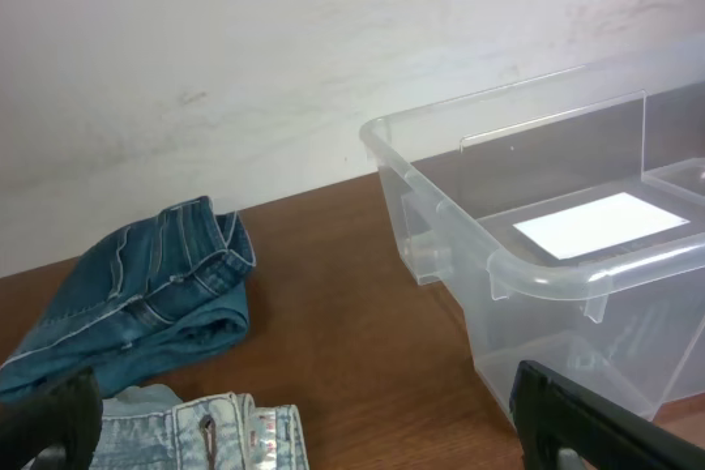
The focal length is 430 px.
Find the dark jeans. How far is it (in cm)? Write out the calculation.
Location: (146, 312)
Edge pixels: (17, 349), (253, 257)
Size in the image = √((253 - 17)² + (349 - 257)²) = 253 px
True size ≈ 21.9 cm
Distance = focal length × true size / size in the image = 430 × 21.9 / 253 = 37.2 cm
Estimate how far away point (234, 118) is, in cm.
57.1
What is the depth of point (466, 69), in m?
0.597
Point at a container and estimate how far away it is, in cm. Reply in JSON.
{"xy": [498, 157], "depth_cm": 41.6}
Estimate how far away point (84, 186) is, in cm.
57.8
